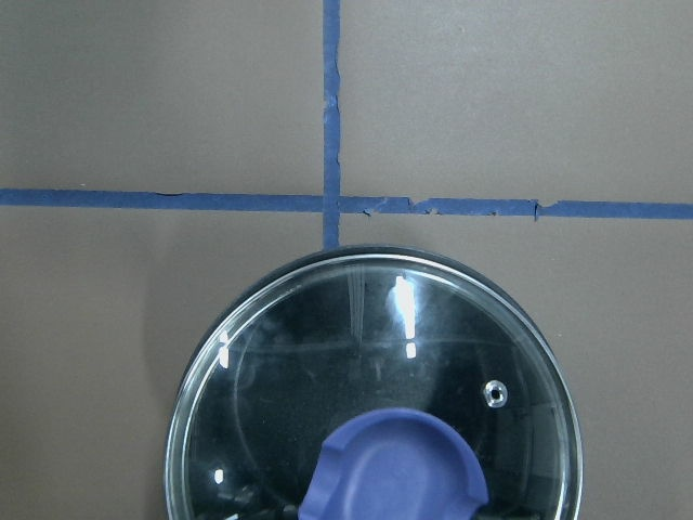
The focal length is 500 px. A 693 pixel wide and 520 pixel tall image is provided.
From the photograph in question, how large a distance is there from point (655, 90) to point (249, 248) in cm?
27.1

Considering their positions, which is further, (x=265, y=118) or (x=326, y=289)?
(x=265, y=118)

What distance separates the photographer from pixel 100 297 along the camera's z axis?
296mm

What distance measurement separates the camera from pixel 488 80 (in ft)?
1.014

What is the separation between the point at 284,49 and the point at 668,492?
362mm

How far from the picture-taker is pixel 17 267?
0.964 feet

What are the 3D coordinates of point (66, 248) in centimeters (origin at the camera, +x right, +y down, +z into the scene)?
(-16.5, -0.8, 29.6)

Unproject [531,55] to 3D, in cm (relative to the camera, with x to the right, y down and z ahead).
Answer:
(11.4, -12.8, 31.1)

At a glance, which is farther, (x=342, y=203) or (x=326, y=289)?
(x=342, y=203)

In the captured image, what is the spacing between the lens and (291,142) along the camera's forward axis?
30.3cm

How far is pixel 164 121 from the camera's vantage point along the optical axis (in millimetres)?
299

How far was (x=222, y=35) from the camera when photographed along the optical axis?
0.302 meters

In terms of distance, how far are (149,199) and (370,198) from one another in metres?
0.131

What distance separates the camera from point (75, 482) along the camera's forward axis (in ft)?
0.962

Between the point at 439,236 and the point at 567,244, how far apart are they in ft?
0.264

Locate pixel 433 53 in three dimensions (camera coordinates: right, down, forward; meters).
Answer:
(0.053, -0.128, 0.308)

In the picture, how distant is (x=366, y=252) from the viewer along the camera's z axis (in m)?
0.230

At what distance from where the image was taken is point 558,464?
0.764 ft

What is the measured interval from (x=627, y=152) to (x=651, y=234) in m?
0.053

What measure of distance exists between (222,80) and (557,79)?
20.5cm
